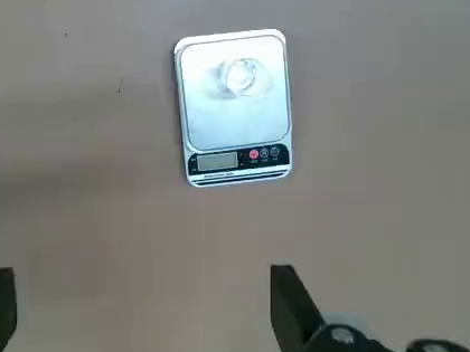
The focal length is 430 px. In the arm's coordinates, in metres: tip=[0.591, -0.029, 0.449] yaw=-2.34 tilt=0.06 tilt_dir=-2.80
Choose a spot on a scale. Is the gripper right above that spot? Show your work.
Scale: pixel (232, 75)
Going straight down, the gripper lands at: (147, 111)
Offset right in the image ≈ 0.110 m
Offset up in the image ≈ 0.049 m
Image right, in the arm's axes = (cos(yaw), sin(yaw)) = (cos(-2.34), sin(-2.34)) = (-0.696, -0.718)
Image up, in the arm's axes = (-sin(yaw), cos(yaw)) = (0.718, -0.696)
Move = offset right * image right + offset up * image up = 0.110 * (-0.696, -0.718) + 0.049 * (0.718, -0.696) = (-0.041, -0.113) m
Goal = tip + move = (0.591, -0.029) + (-0.041, -0.113) = (0.550, -0.142) m
Length of the move = sqrt((-0.041)^2 + (-0.113)^2) = 0.120 m
Lined up (within 0.02 m)? 0.120 >= 0.02, so no
